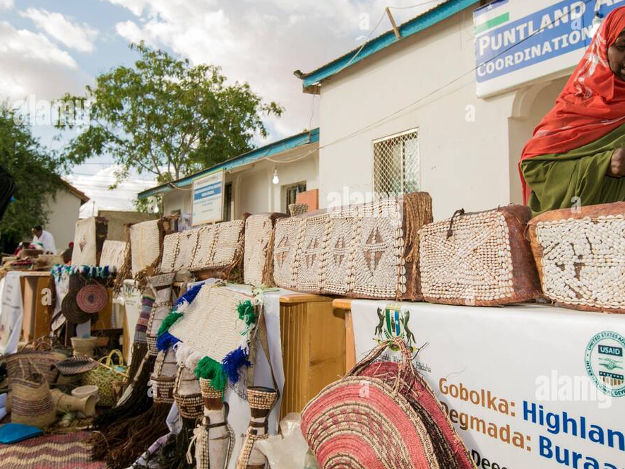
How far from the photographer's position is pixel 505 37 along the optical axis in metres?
5.47

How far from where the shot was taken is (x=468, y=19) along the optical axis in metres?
6.10

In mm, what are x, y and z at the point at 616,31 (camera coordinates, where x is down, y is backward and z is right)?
(-812, -1867, 1213)

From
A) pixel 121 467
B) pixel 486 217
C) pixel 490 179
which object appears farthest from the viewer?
pixel 490 179

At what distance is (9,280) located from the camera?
24.6 ft

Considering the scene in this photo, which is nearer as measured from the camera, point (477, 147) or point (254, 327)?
point (254, 327)

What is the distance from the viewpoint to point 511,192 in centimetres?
553

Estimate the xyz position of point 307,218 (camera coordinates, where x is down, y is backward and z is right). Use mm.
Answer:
(-85, -2681, -20)

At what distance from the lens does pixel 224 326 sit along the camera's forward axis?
2762 mm

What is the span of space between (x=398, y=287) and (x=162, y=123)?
1909 centimetres

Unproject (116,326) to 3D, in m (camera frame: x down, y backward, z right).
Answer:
(1.16, -6.51, -2.43)

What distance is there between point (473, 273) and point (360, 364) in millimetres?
567

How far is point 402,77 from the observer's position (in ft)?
23.6

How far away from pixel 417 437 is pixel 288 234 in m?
1.57

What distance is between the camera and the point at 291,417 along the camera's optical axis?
233cm

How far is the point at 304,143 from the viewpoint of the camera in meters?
10.7

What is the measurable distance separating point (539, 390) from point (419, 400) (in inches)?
17.8

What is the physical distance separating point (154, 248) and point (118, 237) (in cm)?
351

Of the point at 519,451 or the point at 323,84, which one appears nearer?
the point at 519,451

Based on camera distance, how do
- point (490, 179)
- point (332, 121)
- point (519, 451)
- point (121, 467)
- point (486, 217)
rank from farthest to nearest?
point (332, 121), point (490, 179), point (121, 467), point (486, 217), point (519, 451)

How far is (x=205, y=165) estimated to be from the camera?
65.6 feet

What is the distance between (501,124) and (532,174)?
404cm

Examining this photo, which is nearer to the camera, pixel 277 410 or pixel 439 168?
pixel 277 410
